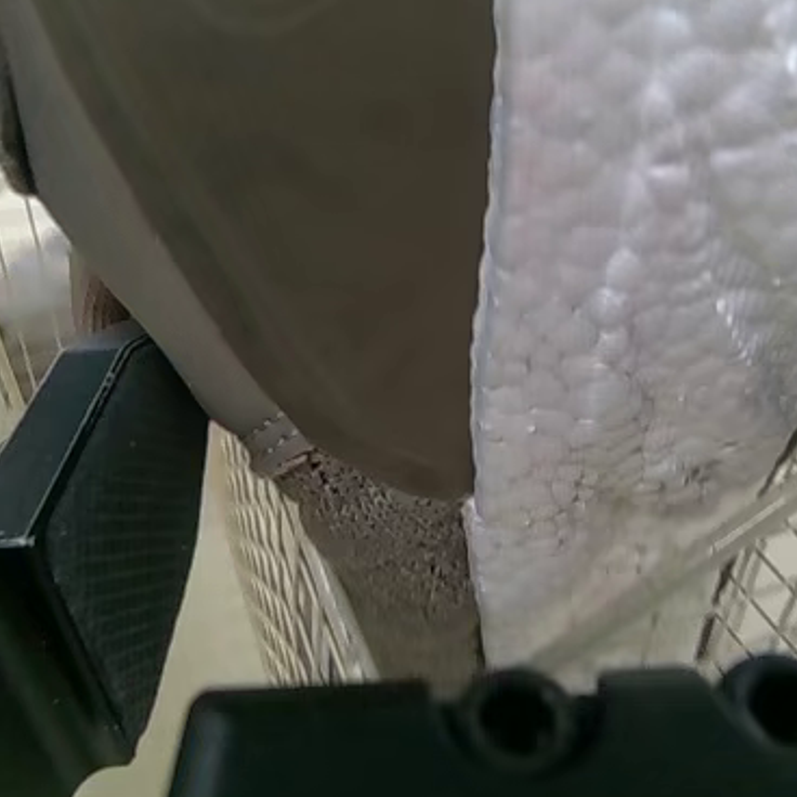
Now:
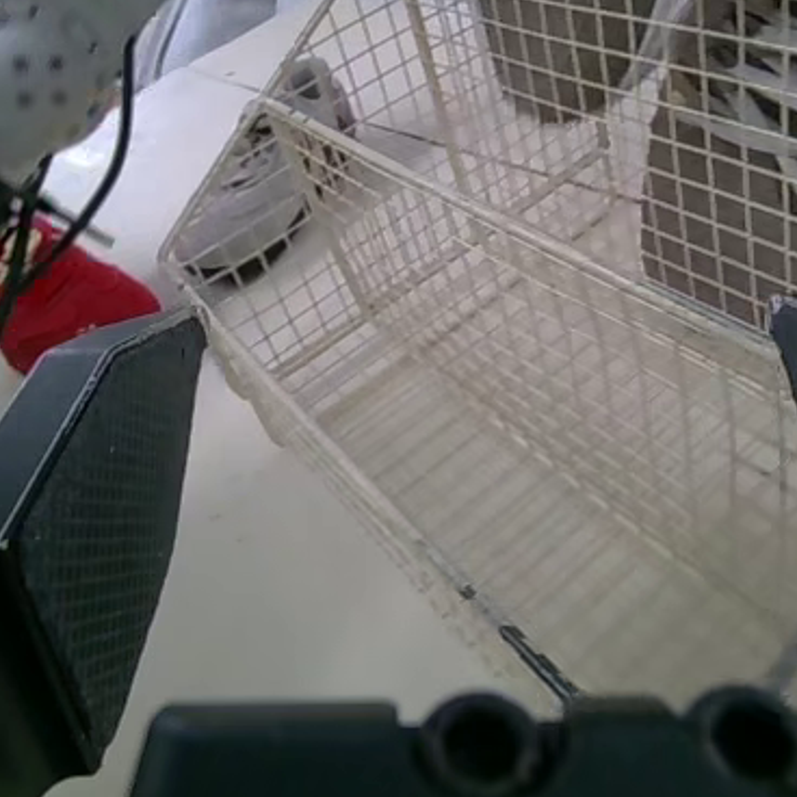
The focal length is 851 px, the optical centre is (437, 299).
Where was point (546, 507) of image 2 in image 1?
hidden
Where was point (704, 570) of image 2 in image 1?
out of view
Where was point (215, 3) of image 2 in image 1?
hidden
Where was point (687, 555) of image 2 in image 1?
out of view
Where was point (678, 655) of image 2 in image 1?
out of view
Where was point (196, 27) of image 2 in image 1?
hidden
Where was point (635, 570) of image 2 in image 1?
out of view
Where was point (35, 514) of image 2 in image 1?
on the gripper
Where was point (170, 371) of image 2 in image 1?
on the gripper
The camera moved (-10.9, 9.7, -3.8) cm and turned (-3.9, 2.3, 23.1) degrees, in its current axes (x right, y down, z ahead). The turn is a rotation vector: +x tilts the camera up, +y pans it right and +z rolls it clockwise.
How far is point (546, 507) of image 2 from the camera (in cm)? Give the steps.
Same point in image 1: hidden, so can't triangulate
Depth ~ 31.7 cm
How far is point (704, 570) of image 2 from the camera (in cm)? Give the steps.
Same point in image 1: out of view, so can't triangulate
Depth ~ 27.9 cm
